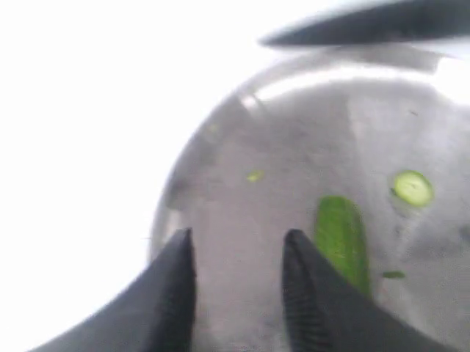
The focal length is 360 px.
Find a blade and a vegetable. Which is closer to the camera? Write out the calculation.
Blade: at (418, 20), depth ≈ 25.9 cm
Vegetable: at (412, 187), depth ≈ 21.9 cm
Compare the depths: 21.9 < 25.9
Closer to the camera: vegetable
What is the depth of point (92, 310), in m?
0.07
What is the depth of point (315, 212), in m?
0.22
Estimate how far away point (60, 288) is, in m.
0.23
